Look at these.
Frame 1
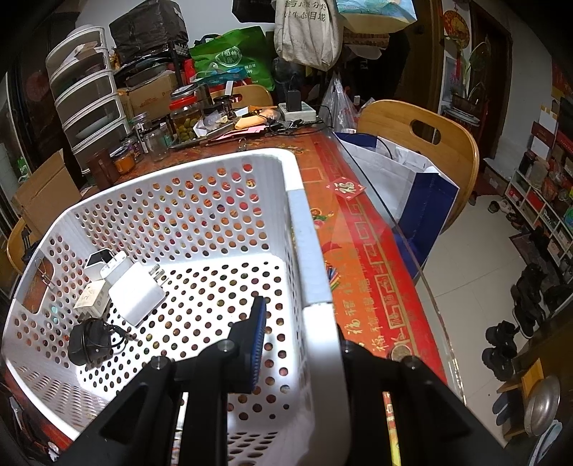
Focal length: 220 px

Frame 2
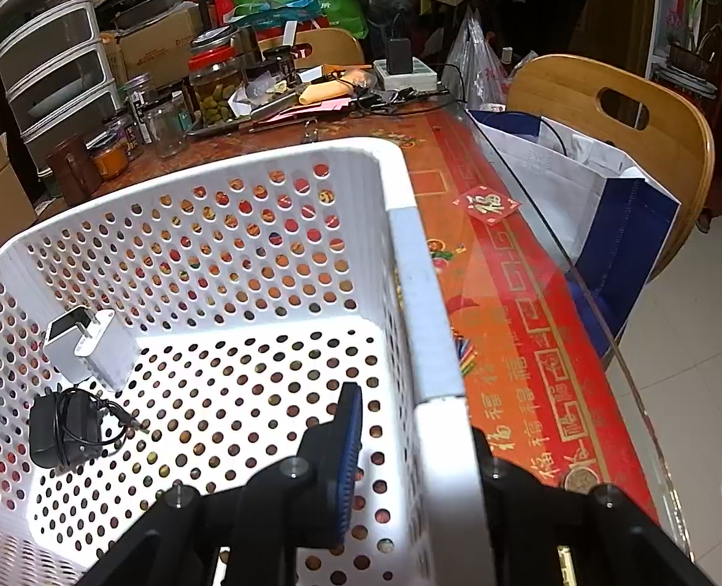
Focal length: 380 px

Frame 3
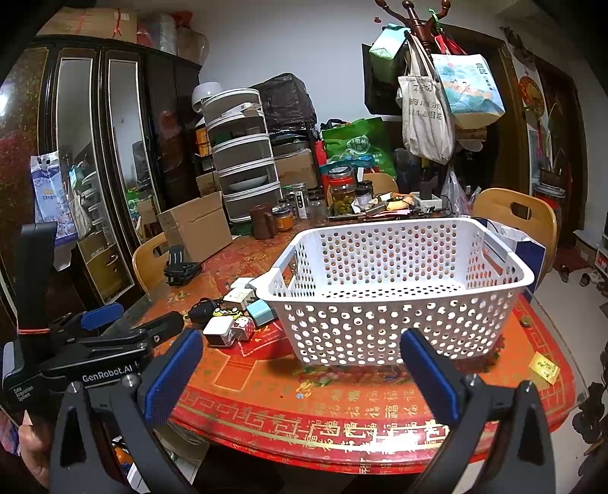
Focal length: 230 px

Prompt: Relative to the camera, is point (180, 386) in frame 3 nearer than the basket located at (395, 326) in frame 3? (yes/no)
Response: yes

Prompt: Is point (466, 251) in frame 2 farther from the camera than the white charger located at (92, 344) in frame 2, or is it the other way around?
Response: That's point (466, 251) in frame 2.

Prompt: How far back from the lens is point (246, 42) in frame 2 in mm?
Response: 576mm or so.

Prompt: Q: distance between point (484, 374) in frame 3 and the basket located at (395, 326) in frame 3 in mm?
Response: Roughly 154mm in a straight line.

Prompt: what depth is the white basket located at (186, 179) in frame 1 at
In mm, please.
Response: The depth is 181mm.

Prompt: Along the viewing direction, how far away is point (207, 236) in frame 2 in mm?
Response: About 208mm.

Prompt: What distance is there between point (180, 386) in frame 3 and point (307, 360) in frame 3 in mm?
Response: Looks like 232mm.

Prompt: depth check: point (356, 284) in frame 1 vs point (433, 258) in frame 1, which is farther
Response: Point (433, 258) in frame 1 is the farther one.

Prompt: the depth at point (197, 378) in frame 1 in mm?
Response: The depth is 62mm.

